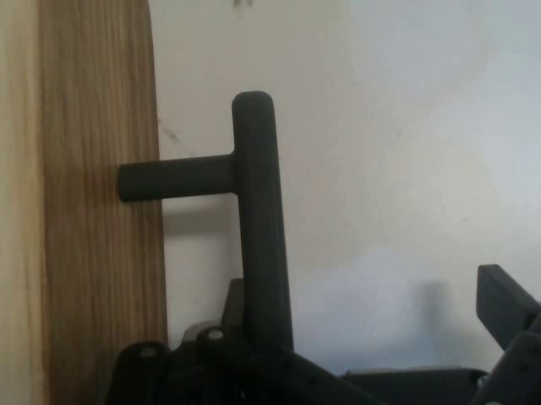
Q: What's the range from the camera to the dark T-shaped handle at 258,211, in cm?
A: 14.4 cm
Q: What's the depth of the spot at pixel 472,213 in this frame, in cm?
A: 23.1 cm
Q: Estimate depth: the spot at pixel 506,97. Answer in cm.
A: 23.8 cm
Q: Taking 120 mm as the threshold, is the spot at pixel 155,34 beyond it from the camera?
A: yes
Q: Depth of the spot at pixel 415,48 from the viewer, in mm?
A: 245 mm
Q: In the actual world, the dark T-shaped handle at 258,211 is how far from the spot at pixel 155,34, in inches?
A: 6.0 in
